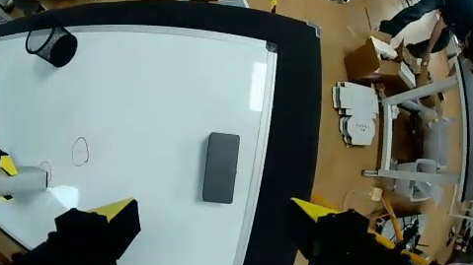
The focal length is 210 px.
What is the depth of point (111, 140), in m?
0.35
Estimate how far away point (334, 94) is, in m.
1.14
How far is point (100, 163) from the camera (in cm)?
35.0
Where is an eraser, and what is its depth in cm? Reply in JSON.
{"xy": [223, 167], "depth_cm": 31.5}
